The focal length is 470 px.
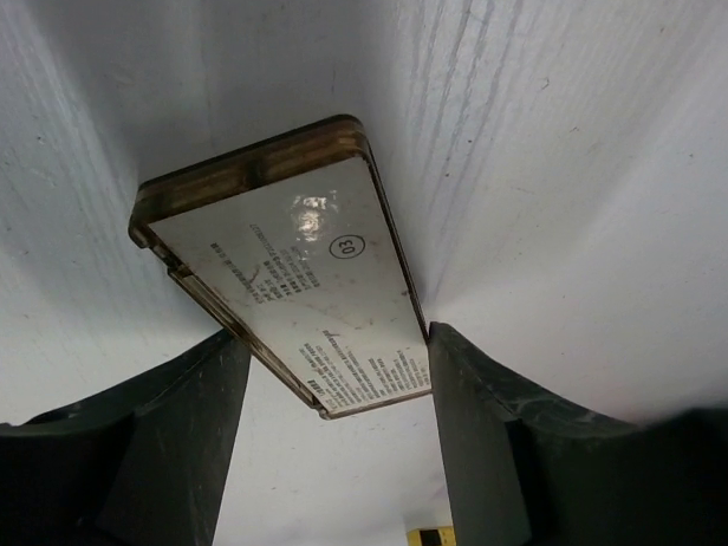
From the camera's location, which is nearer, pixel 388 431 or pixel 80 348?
pixel 80 348

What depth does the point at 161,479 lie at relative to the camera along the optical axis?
3.11 inches

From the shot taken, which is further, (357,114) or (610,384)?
(610,384)

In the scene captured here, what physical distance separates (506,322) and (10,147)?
154 millimetres

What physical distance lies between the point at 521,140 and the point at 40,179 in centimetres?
10.1

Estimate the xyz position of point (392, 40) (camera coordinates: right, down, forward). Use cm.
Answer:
(0.5, -4.1, 8.1)

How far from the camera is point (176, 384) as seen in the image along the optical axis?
0.291 feet

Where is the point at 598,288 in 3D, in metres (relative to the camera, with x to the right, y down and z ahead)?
(0.083, 0.006, 0.165)

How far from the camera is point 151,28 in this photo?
0.072 meters

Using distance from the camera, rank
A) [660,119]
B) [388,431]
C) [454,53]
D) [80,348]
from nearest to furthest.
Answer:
[454,53] < [660,119] < [80,348] < [388,431]

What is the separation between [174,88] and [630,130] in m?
0.099

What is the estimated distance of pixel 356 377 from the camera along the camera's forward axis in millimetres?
154

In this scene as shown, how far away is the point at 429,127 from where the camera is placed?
0.097 meters

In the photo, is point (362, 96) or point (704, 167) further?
point (704, 167)

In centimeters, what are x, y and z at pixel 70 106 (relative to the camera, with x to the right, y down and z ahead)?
(-5.2, -2.9, 8.0)

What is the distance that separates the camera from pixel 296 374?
0.145m

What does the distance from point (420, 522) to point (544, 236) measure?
0.493 meters

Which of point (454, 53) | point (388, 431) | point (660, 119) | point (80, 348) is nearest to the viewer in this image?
point (454, 53)

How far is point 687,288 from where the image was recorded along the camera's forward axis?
0.176 metres

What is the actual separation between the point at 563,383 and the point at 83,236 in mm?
222

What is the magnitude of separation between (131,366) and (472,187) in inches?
4.82

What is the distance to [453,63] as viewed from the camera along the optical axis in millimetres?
87

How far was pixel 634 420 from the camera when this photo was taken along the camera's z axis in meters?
0.319
